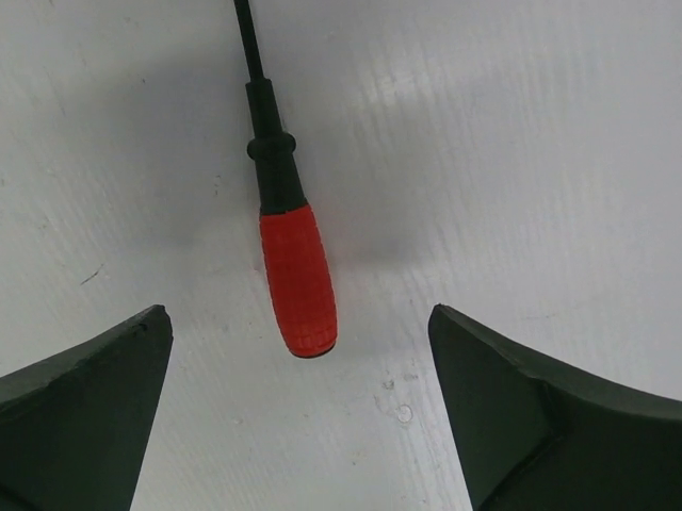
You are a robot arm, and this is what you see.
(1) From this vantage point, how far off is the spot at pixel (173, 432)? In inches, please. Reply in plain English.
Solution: The estimated depth of the spot at pixel (173, 432) from the camera is 8.2 in.
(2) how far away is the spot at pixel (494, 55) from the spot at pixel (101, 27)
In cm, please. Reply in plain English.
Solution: Straight-line distance, the spot at pixel (101, 27) to the spot at pixel (494, 55): 12.8 cm.
